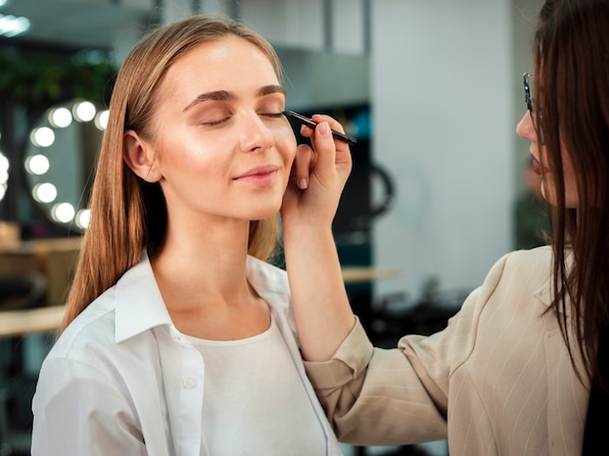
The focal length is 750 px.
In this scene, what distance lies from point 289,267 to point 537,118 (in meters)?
0.55

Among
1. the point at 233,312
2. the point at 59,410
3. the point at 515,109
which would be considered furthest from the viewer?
the point at 515,109

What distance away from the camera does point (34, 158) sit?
7688 millimetres

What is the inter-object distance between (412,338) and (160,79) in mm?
725

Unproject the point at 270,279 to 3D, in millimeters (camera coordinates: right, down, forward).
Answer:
(-71, 106, 1558)

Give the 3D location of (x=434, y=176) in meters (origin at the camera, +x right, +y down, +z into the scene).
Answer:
(1.29, -0.50, 7.40)

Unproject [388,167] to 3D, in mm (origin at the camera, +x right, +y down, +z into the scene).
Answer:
(863, -617, 7685)

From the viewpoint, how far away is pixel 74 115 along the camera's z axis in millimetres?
7805

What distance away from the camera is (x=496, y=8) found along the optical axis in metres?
6.83

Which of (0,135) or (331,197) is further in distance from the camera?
(0,135)

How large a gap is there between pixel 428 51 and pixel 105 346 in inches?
259

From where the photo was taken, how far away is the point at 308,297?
1.43m

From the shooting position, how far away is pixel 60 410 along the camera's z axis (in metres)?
1.11

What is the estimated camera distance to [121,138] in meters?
1.32

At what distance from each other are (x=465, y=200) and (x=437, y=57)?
1404 millimetres

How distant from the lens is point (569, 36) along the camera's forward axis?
3.61 ft

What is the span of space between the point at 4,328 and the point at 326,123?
2761 millimetres

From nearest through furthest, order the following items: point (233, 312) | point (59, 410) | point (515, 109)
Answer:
point (59, 410) → point (233, 312) → point (515, 109)

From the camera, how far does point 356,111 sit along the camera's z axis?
777 centimetres

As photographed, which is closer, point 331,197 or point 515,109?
point 331,197

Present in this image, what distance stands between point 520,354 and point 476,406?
0.12 meters

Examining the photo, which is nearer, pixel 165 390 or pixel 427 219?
pixel 165 390

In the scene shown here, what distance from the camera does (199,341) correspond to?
4.36ft
